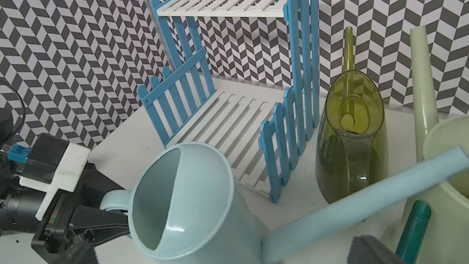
(1) From this vantage point, how far off is the olive-green container at (347, 138), in mm?
Solution: The camera is 339 mm from the olive-green container at (347, 138).
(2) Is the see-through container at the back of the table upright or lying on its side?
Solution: The see-through container is upright.
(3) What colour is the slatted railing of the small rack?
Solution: The slatted railing is blue.
(4) I need to center on the olive-green container at (347, 138). Shift left or right?
Solution: Confirmed: right.
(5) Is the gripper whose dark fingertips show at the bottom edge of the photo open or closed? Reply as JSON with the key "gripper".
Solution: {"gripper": "open"}
